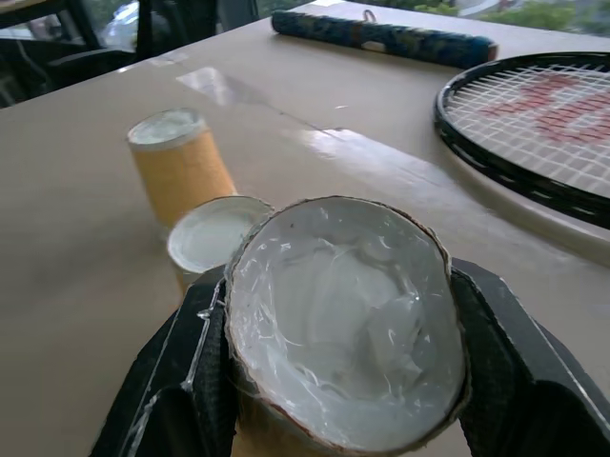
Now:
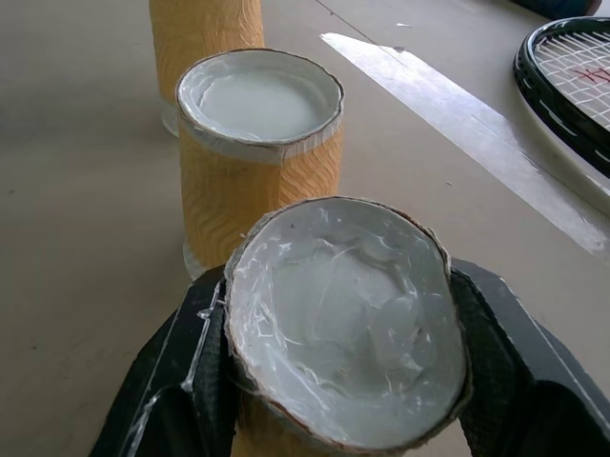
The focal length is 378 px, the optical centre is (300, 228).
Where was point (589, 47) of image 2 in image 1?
[493, 86]
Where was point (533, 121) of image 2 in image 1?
[454, 160]
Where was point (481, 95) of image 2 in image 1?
[410, 150]
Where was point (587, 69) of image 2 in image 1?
[492, 106]
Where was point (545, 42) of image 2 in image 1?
[456, 92]
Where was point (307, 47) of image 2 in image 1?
[265, 147]
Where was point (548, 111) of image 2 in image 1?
[460, 152]
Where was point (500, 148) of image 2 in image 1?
[429, 190]
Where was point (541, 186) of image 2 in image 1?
[466, 213]
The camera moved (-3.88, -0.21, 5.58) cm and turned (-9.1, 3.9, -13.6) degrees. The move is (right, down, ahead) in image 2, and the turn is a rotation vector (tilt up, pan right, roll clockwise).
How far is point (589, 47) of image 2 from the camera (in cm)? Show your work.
In image 1: (493, 86)
Lens distortion: small
With the camera's turn undone = (493, 86) rotated by (9.1, -3.9, 13.6) degrees = (508, 69)
Disparity in x = 508 − 589 = -81 px
Pixels from centre = 508 − 300 = 208 px
Depth = (focal length × move right − pixels from centre × move ahead) ÷ disparity = (378 × (-3.88) − 208 × 5.58) ÷ (-81) = (-1466.64 − 1160.64) ÷ (-81) = -2627.28 ÷ (-81) = 32.4 cm
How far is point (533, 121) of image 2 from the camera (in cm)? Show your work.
In image 1: (454, 160)
Lens distortion: small
With the camera's turn undone = (454, 160) rotated by (9.1, -3.9, 13.6) degrees = (448, 135)
Disparity in x = 448 − 533 = -85 px
Pixels from centre = 448 − 300 = 148 px
Depth = (focal length × move right − pixels from centre × move ahead) ÷ disparity = (378 × (-3.88) − 148 × 5.58) ÷ (-85) = (-1466.64 − 825.84) ÷ (-85) = -2292.48 ÷ (-85) = 27.0 cm
